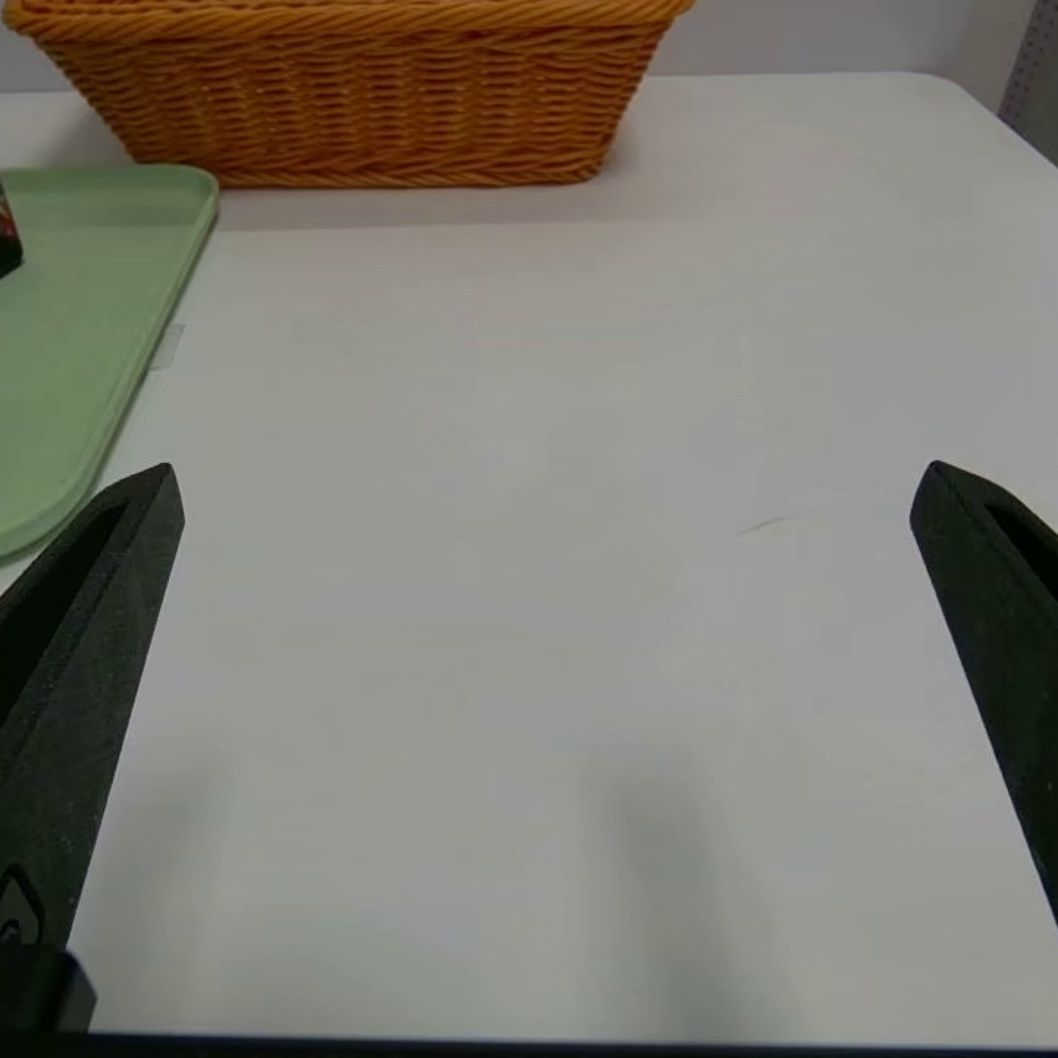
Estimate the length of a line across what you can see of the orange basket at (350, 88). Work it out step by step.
Physical span ≈ 24.6 cm
Edge pixels: (81, 94), (635, 94)
Span in pixels = 635 − 81 = 554 px
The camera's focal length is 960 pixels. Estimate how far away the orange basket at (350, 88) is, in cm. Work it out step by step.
Depth = focal length × physical span / span in pixels = 960 × 24.6 / 554 = 42.6 cm
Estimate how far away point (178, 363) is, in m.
0.347
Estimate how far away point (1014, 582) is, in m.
0.095
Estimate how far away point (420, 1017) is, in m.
0.177
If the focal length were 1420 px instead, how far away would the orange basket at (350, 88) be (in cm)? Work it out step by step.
Depth = focal length × physical span / span in pixels = 1420 × 24.6 / 554 = 63.1 cm
